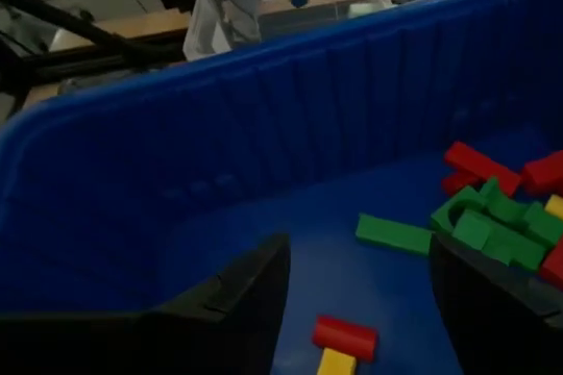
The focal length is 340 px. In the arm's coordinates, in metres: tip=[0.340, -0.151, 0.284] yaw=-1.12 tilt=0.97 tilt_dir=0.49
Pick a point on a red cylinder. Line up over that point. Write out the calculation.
Red cylinder: at (345, 336)
Spot straight below the gripper: (354, 360)
Error right in the picture ≈ -0.008 m
Error up in the picture ≈ 0.020 m
Picture right, in the arm's axes = (cos(yaw), sin(yaw)) = (cos(-1.12), sin(-1.12)) = (0.436, -0.900)
Picture up, in the arm's axes = (-sin(yaw), cos(yaw)) = (0.900, 0.436)
Move = error right × picture right + error up × picture up = -0.008 × (0.436, -0.900) + 0.020 × (0.900, 0.436) = (0.015, 0.016) m
Target = tip + move = (0.340, -0.151) + (0.015, 0.016) = (0.355, -0.135) m
Distance to move = √(0.015² + 0.016²) = 0.022 m
Lined up to begin with (within 0.02 m)? 0.022 ≥ 0.02, so no
